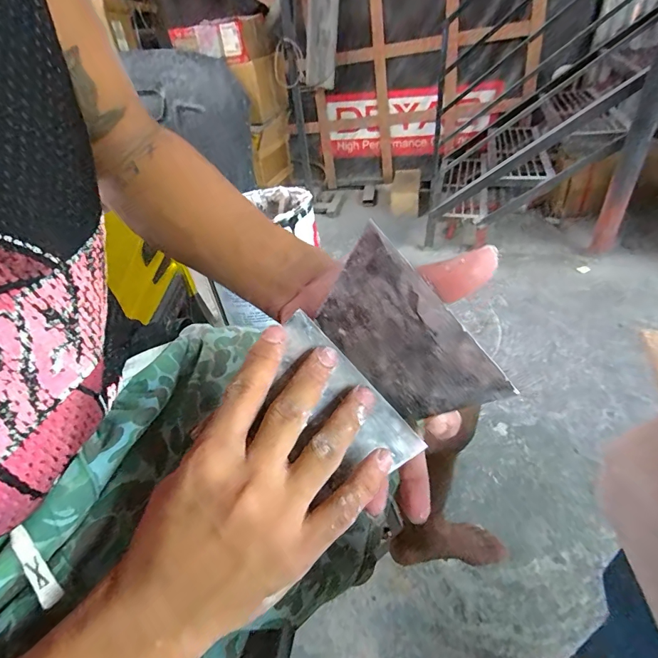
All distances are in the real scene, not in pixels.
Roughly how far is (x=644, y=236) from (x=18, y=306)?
2.545 metres

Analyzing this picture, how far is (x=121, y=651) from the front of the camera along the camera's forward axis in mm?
176

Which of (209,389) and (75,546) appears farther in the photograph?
(209,389)

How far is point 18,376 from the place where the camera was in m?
0.194

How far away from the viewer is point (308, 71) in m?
2.500

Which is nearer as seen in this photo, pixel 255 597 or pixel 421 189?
pixel 255 597

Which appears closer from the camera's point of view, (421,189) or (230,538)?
(230,538)

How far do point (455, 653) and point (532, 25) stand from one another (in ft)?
9.100

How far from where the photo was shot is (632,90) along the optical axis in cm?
165.7

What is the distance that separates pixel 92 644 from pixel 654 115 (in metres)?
2.157

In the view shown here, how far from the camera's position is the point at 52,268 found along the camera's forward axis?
0.633ft

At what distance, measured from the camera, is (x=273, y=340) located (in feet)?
0.790

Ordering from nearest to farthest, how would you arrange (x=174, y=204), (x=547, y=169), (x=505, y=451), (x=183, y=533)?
(x=183, y=533) → (x=174, y=204) → (x=505, y=451) → (x=547, y=169)

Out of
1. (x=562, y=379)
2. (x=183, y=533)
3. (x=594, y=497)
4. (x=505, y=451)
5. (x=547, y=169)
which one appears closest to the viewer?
(x=183, y=533)

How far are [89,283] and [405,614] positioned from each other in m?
0.987

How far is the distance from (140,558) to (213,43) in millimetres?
2830

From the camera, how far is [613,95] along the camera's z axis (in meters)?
1.827

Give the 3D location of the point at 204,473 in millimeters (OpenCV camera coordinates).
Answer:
(-58, 67, 187)

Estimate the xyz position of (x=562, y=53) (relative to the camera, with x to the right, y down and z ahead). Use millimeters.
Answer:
(1291, -1528, 2223)

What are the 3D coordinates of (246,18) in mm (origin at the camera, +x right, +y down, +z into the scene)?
(-476, -1781, 2306)

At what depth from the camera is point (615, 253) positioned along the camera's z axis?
2.089 m

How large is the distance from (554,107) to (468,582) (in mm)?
2296

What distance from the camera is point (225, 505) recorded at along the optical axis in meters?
0.181
